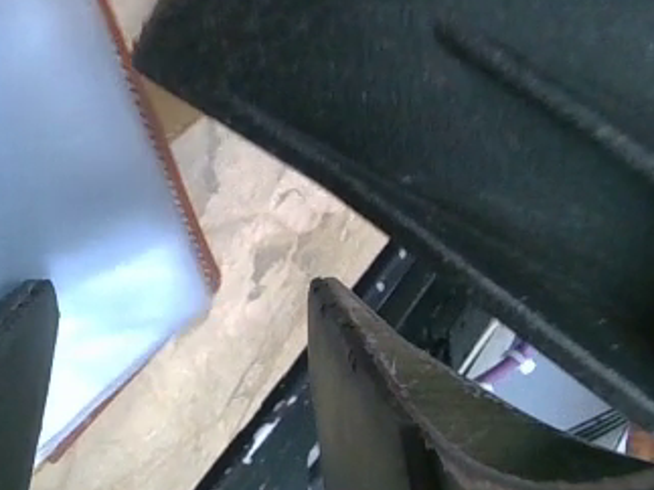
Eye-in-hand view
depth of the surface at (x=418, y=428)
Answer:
Close to 0.082 m.
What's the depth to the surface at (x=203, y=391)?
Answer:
Depth: 0.217 m.
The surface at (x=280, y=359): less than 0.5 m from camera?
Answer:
yes
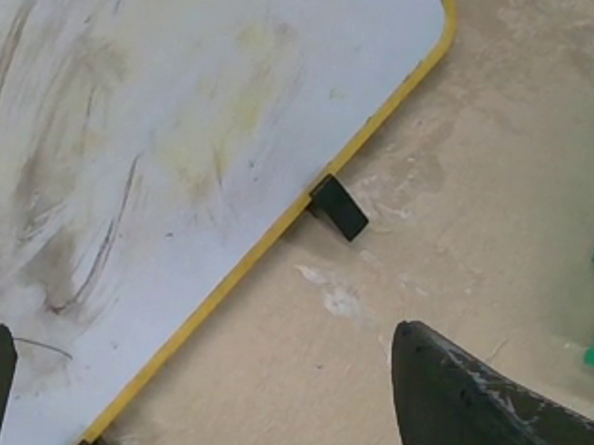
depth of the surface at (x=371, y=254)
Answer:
Close to 0.347 m.
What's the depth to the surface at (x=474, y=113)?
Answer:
Depth: 0.363 m.
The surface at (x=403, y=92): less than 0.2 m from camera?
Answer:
no
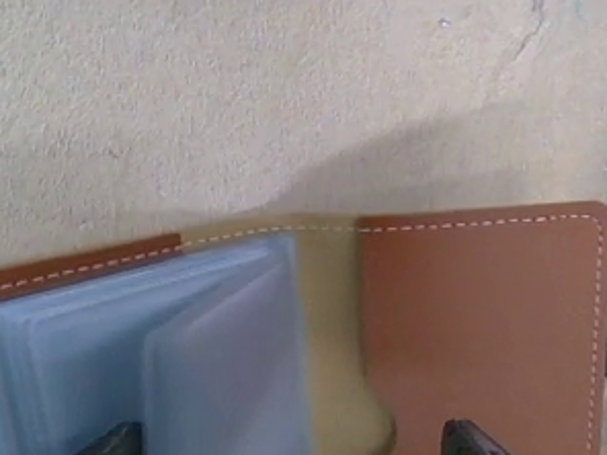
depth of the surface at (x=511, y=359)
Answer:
Close to 0.182 m.
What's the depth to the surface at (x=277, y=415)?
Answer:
Depth: 0.185 m.
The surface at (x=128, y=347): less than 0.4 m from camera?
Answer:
yes
